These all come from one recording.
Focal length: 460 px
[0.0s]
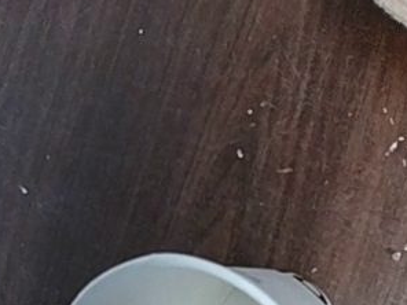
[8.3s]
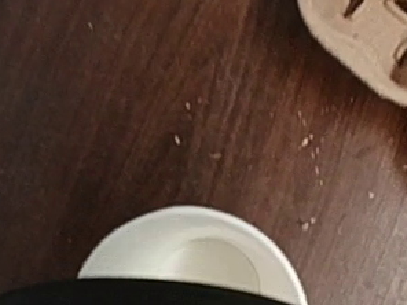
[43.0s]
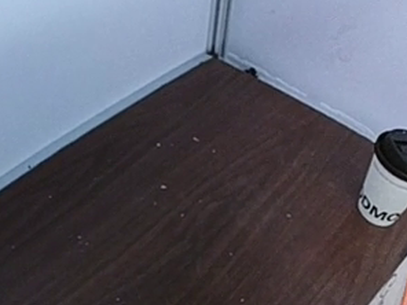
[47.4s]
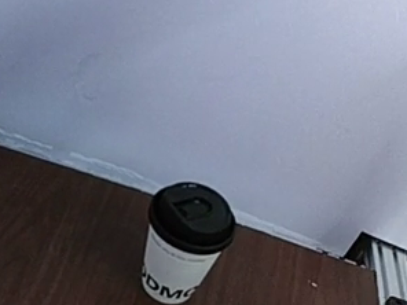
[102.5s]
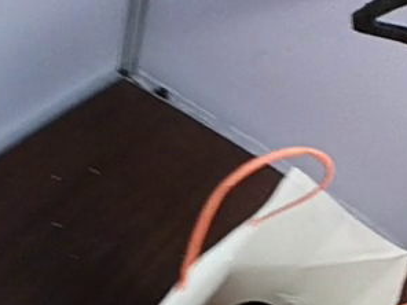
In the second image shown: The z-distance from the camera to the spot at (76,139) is 0.282 m.
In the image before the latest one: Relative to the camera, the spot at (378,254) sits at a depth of 0.675 m.
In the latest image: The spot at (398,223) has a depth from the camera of 0.752 m.
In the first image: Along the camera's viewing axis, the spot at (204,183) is 0.239 m out.
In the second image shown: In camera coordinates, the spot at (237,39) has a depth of 0.284 m.
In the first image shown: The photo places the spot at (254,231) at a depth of 0.223 m.
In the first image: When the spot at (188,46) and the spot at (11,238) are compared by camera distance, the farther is the spot at (11,238).
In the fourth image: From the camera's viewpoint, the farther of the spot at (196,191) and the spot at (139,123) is the spot at (139,123).
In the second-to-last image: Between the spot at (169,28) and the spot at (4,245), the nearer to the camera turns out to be the spot at (4,245).
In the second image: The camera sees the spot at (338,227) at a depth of 0.261 m.
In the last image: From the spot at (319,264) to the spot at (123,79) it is 0.589 m.
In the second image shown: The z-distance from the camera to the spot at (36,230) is 0.276 m.
